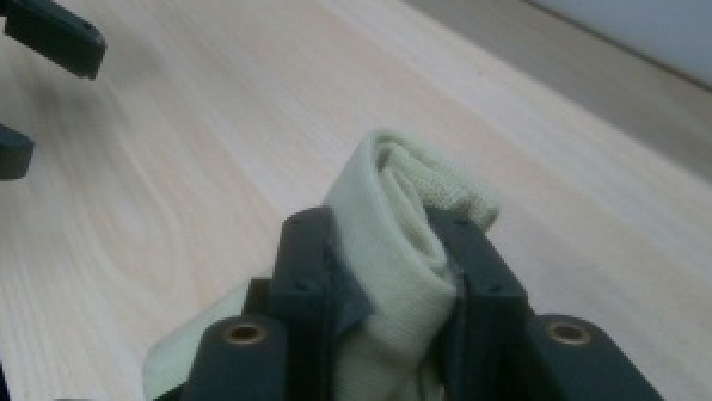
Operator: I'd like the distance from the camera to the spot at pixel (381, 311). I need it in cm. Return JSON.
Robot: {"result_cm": 8.2}
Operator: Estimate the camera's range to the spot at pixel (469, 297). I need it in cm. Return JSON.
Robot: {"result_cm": 7.6}
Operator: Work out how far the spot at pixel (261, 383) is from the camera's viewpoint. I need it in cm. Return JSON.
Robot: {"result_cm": 5.8}
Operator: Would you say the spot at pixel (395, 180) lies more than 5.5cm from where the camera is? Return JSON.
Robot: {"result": true}
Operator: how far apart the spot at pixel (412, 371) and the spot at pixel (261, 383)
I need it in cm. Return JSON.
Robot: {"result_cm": 3.5}
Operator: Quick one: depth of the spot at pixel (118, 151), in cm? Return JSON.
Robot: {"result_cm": 22.2}
